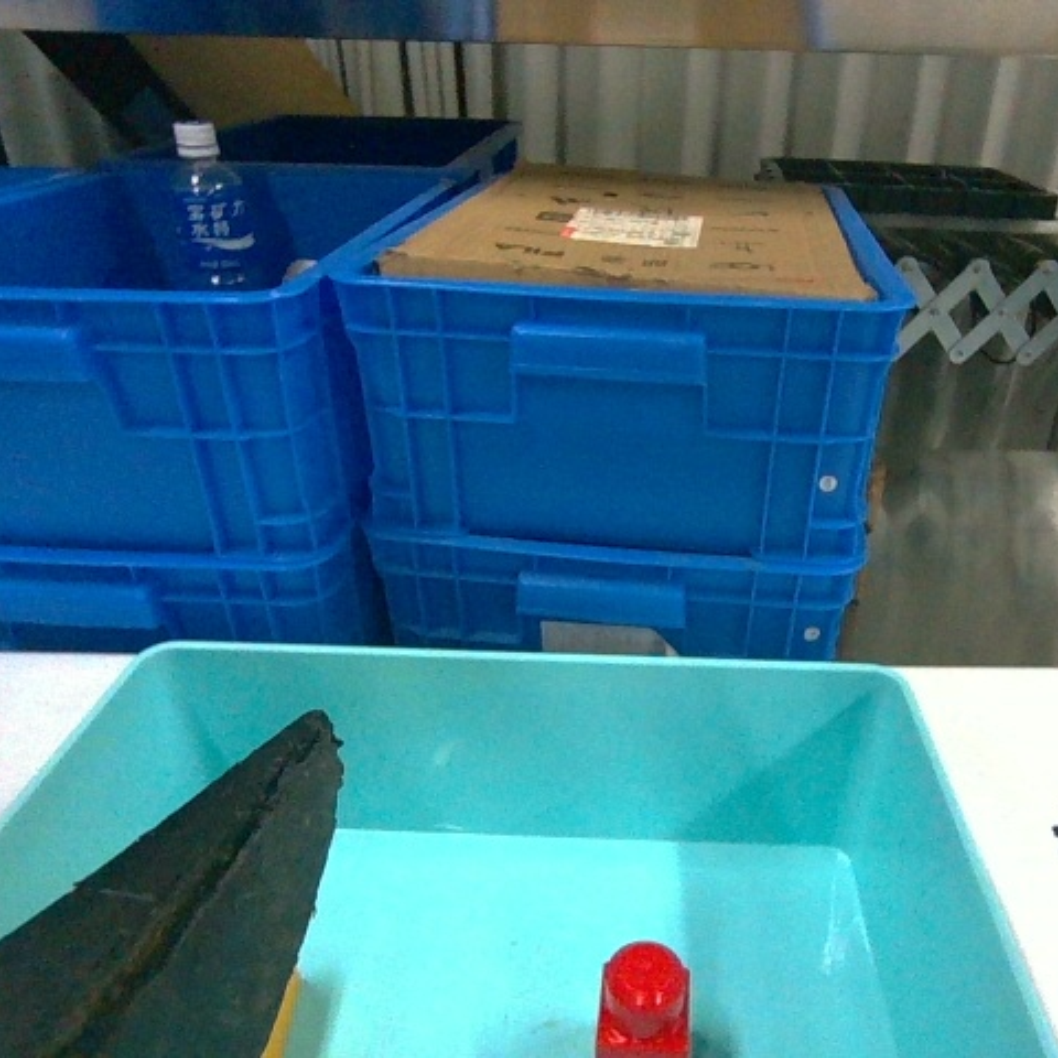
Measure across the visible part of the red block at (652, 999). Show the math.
Real size ≈ 2.9 cm
Opposite edges: (600, 999), (691, 999)
Size in pixels = 691 - 600 = 91 px
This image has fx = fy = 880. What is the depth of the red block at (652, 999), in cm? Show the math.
Depth = focal length * real size / size in pixels = 880 * 2.9 / 91 = 28.0 cm
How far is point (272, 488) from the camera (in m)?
0.496
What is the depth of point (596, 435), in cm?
50.3
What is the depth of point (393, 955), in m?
0.353
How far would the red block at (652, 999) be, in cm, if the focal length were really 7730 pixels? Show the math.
Depth = focal length * real size / size in pixels = 7730 * 2.9 / 91 = 246.3 cm
